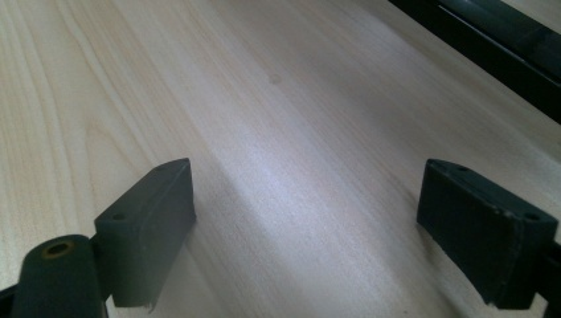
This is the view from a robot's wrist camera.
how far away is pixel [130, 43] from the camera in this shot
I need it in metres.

0.148m.

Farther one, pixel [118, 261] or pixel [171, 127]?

Pixel [171, 127].

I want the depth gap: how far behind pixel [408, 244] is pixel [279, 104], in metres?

0.030m.

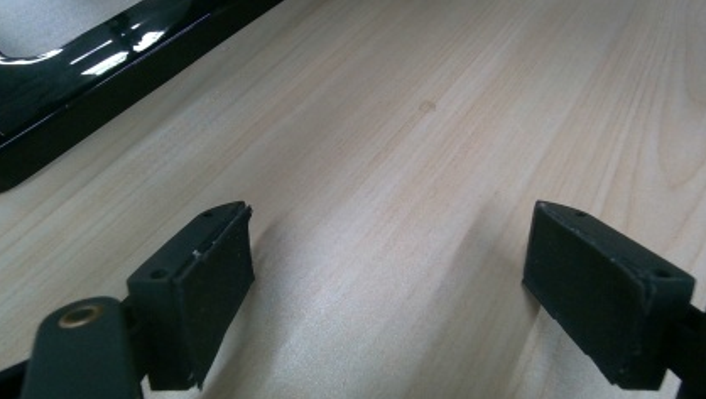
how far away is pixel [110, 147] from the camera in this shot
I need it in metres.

0.124m.

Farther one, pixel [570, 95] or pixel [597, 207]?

Pixel [570, 95].

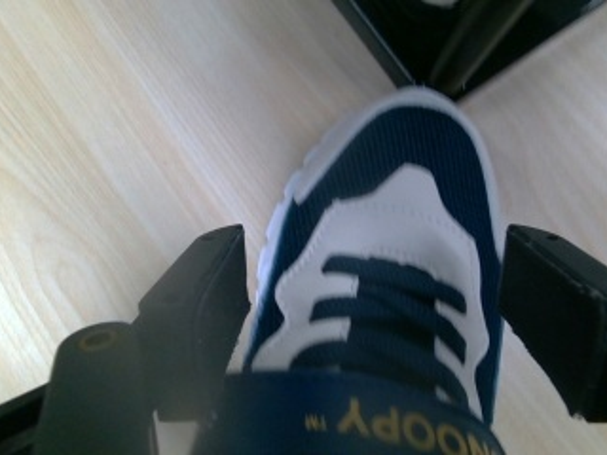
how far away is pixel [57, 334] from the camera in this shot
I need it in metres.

0.170m.

